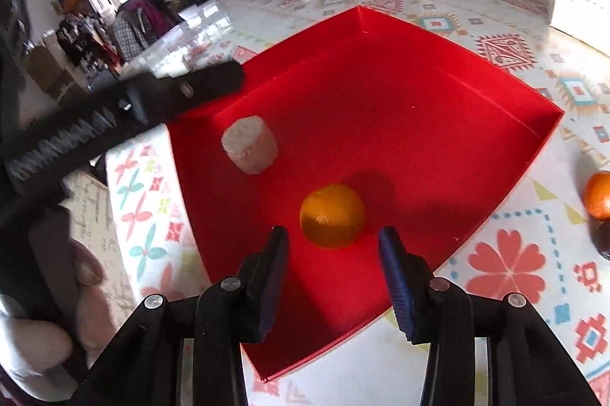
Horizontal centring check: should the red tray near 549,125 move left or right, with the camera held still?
left
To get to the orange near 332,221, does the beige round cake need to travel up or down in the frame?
down
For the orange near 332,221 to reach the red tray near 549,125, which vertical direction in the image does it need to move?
up
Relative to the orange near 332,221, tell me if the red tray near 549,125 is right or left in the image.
right
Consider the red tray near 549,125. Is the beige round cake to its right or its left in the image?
left
